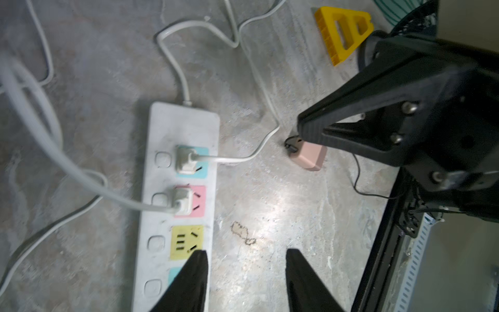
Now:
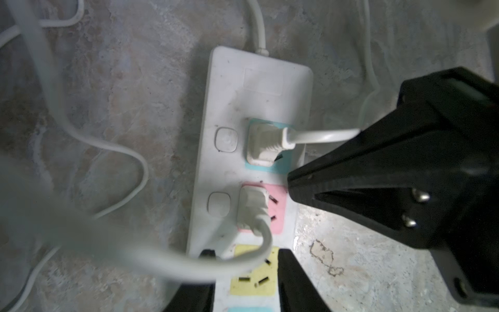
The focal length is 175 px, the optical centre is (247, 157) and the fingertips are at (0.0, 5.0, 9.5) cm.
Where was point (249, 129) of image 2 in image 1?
[178, 152]
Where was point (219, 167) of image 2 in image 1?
[159, 177]
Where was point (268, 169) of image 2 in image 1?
[192, 176]
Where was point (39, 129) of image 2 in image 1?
[15, 160]
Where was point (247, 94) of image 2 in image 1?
[177, 130]
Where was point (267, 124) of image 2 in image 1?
[190, 148]
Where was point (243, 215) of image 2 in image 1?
[175, 206]
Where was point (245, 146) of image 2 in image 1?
[176, 162]
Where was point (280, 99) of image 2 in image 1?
[198, 133]
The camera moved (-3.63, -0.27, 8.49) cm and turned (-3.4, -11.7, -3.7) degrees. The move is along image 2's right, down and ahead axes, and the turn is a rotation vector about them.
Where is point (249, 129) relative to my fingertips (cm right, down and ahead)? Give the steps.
Same point in image 1: (178, 152)
Lens distortion: small
Corrected for the turn = (178, 152) rotated by (3.4, 11.7, 3.7) degrees = (217, 139)
Shift in x = 217 − 249 = -32 px
Pixels from centre = 217 − 247 = -30 px
Depth = (focal length × move right − pixels from centre × move ahead) ÷ shift = (175 × (-3.63) − (-30) × 8.49) ÷ (-32) = (-635.25 − (-254.7)) ÷ (-32) = -380.55 ÷ (-32) = 11.9 cm
Right of the camera = (x − centre x) × depth ÷ focal length = (249 − 247) × 11.9 ÷ 175 = 0.1 cm
Down from the camera = (y − centre y) × depth ÷ focal length = (129 − 157) × 11.9 ÷ 175 = -1.9 cm
From the fingertips = (right, down, depth) − fingertips = (0.1, -1.9, 11.9) − (0.0, 5.0, 9.5) = (0.1, -6.9, 2.4) cm
If I closed now, would that point be between the fingertips? no
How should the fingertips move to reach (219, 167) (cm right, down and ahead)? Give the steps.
Same point in image 1: (159, 177)
Lens distortion: small
Corrected for the turn = (159, 177) rotated by (3.4, 11.7, 3.7) degrees = (200, 161)
Shift in x = 200 − 219 = -19 px
Pixels from centre = 200 − 247 = -47 px
Depth = (focal length × move right − pixels from centre × move ahead) ÷ shift = (175 × (-3.63) − (-47) × 8.49) ÷ (-19) = (-635.25 − (-399.03)) ÷ (-19) = -236.22 ÷ (-19) = 12.4 cm
Right of the camera = (x − centre x) × depth ÷ focal length = (219 − 247) × 12.4 ÷ 175 = -2.0 cm
Down from the camera = (y − centre y) × depth ÷ focal length = (167 − 157) × 12.4 ÷ 175 = 0.7 cm
From the fingertips = (right, down, depth) − fingertips = (-2.0, 0.7, 12.4) − (0.0, 5.0, 9.5) = (-2.0, -4.3, 2.9) cm
If I closed now, would that point be between the fingertips? no
